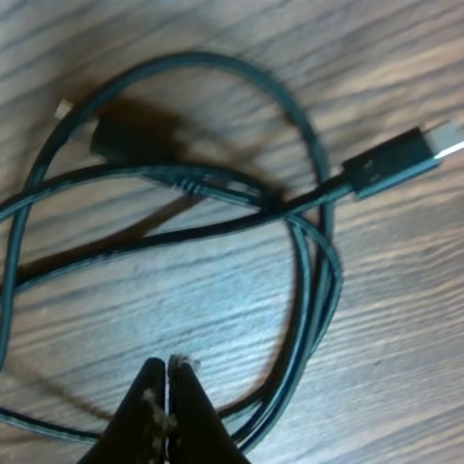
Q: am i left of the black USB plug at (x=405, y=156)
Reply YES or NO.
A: YES
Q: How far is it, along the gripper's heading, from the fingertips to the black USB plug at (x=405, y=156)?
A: approximately 37 mm
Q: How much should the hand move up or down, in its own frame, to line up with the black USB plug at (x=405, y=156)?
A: up: 42 mm
